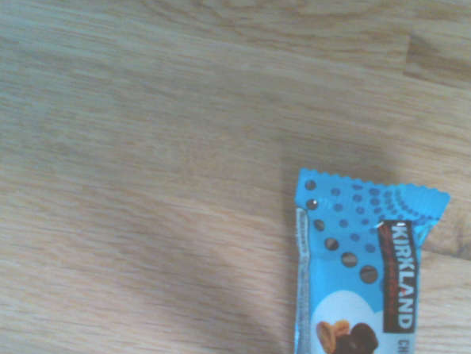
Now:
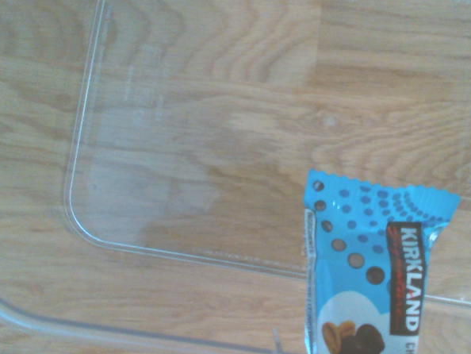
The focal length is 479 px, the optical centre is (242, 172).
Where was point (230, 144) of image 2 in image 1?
out of view
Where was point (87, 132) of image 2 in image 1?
out of view
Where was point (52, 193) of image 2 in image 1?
out of view
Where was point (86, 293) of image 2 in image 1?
out of view
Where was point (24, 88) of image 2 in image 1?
out of view
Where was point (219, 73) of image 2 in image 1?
out of view
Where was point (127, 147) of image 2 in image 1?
out of view
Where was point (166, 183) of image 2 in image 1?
out of view
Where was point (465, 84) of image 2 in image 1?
out of view
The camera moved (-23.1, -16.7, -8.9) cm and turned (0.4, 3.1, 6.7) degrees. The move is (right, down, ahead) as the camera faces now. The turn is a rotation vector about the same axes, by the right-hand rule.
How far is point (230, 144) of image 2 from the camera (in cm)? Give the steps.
Match in image 1: out of view, so can't triangulate
Estimated depth ≈ 22.6 cm
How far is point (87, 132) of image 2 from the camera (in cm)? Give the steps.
Match in image 1: out of view, so can't triangulate
Estimated depth ≈ 22.2 cm
